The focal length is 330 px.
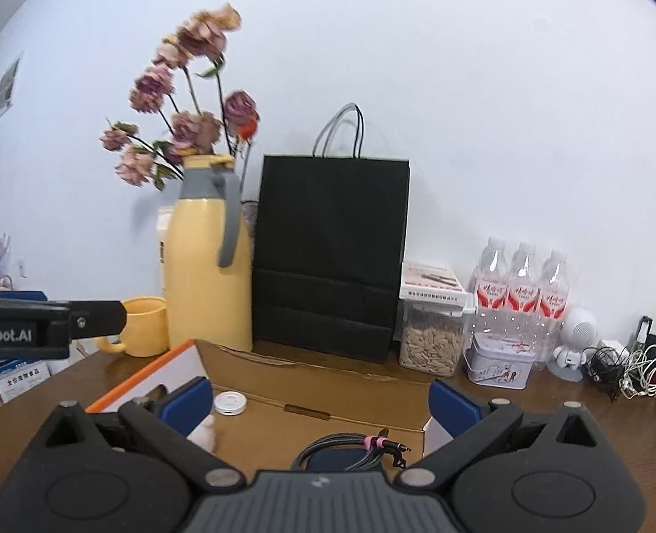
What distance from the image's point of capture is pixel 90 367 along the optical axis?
0.407m

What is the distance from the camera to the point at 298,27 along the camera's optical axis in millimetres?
568

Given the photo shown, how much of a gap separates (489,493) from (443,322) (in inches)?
17.88

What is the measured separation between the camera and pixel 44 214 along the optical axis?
36.32 inches

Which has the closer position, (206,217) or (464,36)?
(206,217)

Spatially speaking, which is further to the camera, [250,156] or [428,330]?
[250,156]

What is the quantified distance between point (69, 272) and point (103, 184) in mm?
380

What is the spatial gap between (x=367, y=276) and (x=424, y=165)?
0.234 meters

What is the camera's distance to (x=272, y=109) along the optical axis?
620 millimetres

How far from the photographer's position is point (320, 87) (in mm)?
586

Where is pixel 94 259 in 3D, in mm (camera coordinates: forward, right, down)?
(854, -727, -42)

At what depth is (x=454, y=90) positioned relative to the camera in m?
0.518

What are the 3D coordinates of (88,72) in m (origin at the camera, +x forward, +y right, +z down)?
(0.755, -0.791, -0.688)

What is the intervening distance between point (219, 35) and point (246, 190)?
360 millimetres

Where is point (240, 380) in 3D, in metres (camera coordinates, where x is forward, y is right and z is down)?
(0.393, -0.111, 0.143)

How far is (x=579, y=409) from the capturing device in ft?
0.228

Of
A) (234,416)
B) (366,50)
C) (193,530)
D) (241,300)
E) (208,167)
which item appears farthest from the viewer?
(366,50)

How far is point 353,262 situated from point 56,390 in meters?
0.496

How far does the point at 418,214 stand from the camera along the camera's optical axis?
583 millimetres

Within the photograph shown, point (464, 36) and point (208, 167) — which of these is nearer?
point (208, 167)

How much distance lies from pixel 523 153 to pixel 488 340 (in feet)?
1.122

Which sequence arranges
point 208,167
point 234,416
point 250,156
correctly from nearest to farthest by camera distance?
1. point 234,416
2. point 208,167
3. point 250,156

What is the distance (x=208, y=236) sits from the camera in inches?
16.91
